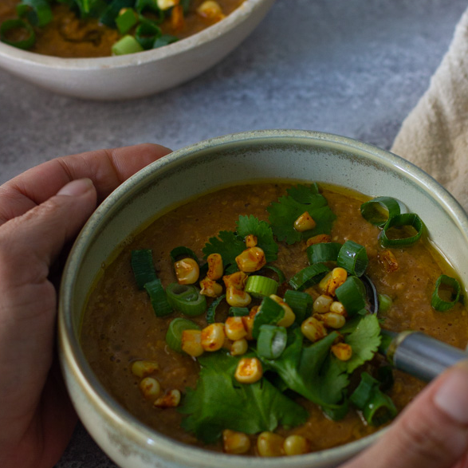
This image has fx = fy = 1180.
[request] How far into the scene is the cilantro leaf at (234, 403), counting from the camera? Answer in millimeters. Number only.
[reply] 396
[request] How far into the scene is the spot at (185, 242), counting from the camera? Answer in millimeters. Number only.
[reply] 451
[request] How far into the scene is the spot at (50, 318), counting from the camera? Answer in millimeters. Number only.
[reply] 412
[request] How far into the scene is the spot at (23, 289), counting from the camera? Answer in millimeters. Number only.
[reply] 410
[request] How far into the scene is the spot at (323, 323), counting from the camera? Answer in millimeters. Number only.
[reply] 416
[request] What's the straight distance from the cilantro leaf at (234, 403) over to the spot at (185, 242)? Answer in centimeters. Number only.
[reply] 7.9
